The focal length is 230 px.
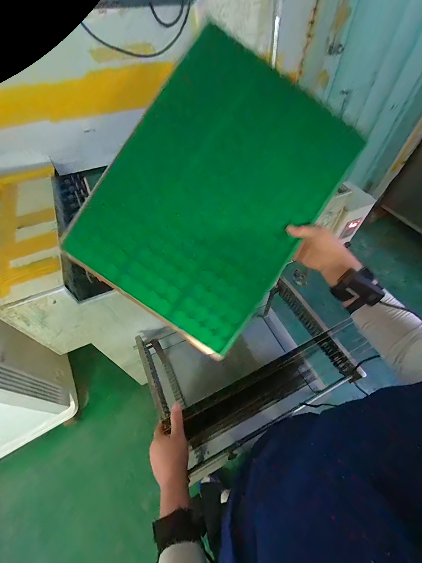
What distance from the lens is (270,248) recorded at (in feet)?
1.57

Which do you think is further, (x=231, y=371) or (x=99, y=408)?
(x=99, y=408)

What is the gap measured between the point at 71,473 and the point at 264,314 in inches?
50.71

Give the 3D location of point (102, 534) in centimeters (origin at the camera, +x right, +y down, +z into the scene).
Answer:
(-51.5, 120.1, 110.7)

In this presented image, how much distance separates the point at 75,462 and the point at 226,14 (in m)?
2.02

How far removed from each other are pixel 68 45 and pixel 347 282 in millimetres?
1050

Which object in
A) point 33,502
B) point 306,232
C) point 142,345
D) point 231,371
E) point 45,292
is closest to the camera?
point 306,232

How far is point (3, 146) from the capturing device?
74.8 cm

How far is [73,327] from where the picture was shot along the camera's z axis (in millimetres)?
620

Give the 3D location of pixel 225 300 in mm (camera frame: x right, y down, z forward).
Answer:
(30, 39, 476)

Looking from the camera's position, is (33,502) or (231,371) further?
(33,502)

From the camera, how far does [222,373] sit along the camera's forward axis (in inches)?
37.79

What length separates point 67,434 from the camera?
126.6 cm

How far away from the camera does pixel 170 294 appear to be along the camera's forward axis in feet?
1.58

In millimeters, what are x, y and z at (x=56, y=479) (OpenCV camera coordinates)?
(-783, 997, 1176)

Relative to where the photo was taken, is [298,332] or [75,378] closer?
[298,332]

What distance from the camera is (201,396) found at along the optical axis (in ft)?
3.04

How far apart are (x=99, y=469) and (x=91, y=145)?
61.53 inches

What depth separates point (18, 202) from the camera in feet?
2.33

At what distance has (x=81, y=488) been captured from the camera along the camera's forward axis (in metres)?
1.18

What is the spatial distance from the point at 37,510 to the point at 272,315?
1454 millimetres

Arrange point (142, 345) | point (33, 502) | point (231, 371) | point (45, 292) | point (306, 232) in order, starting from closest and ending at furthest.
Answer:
1. point (306, 232)
2. point (45, 292)
3. point (142, 345)
4. point (231, 371)
5. point (33, 502)

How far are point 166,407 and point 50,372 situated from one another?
836mm
